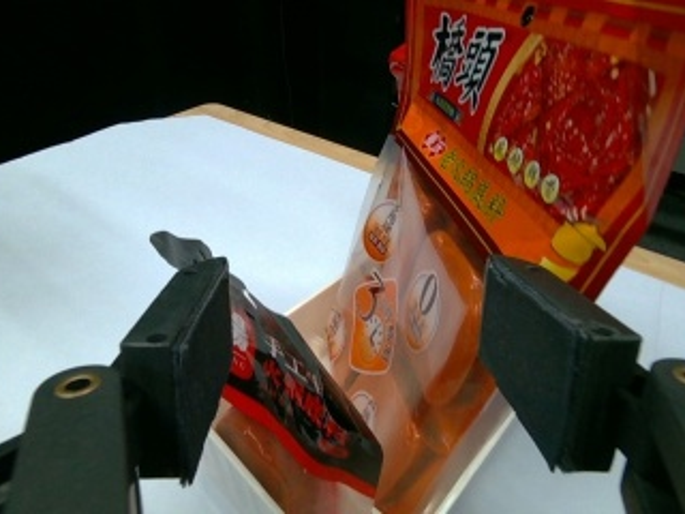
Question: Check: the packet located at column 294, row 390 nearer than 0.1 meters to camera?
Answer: No.

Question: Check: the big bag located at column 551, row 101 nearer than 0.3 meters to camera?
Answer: Yes.

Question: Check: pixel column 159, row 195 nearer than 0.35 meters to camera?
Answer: No.

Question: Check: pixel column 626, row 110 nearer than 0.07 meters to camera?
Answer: No.

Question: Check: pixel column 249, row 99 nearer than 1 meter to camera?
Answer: No.

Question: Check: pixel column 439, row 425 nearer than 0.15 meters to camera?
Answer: No.

